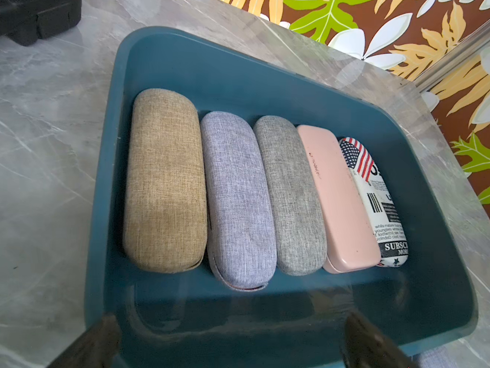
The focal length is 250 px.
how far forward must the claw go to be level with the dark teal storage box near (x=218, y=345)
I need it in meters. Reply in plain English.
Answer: For the fingertips to be even with the dark teal storage box near (x=218, y=345), the arm must advance 0.052 m.
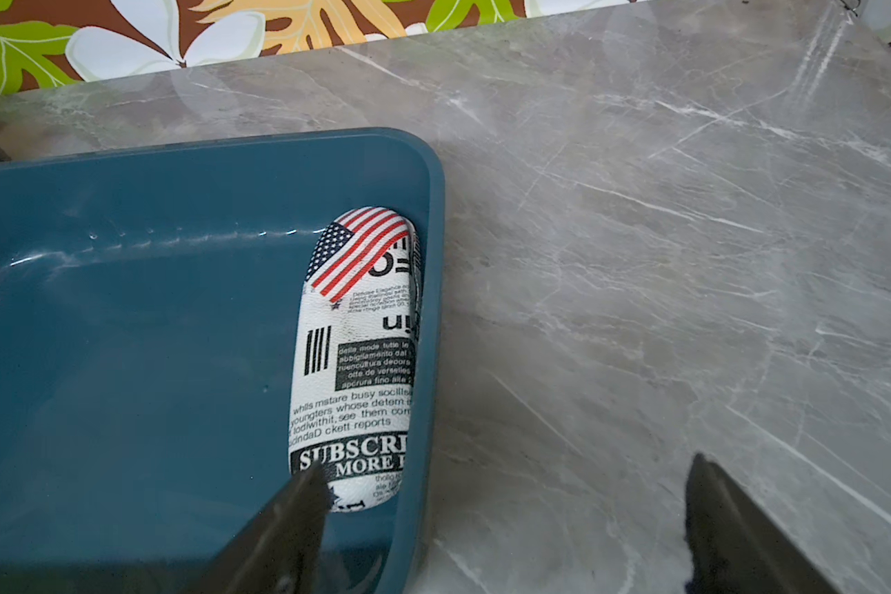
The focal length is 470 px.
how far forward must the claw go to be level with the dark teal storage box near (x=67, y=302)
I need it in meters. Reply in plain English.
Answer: For the fingertips to be even with the dark teal storage box near (x=67, y=302), the arm must advance 0.193 m.
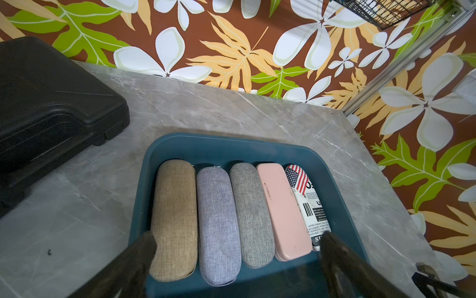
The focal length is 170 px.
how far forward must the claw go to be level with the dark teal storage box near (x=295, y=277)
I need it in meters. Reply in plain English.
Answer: For the fingertips to be even with the dark teal storage box near (x=295, y=277), the arm must advance 0.097 m.
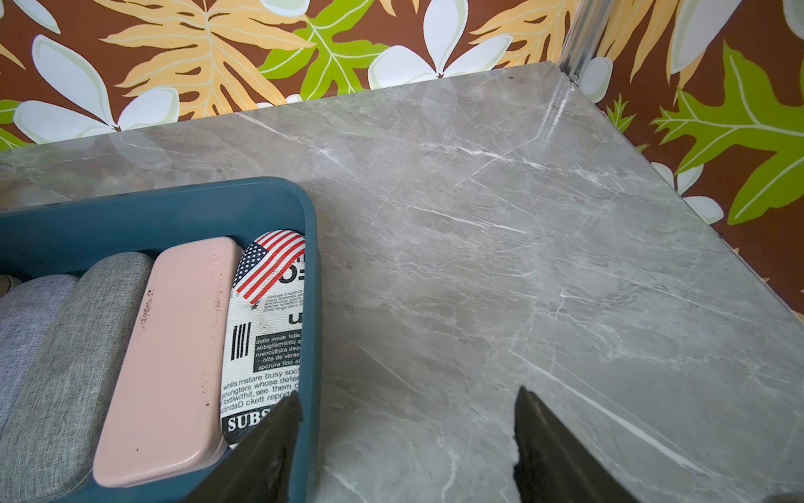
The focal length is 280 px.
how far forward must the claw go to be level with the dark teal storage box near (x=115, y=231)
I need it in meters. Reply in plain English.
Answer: For the fingertips to be even with the dark teal storage box near (x=115, y=231), the arm must advance 0.162 m.
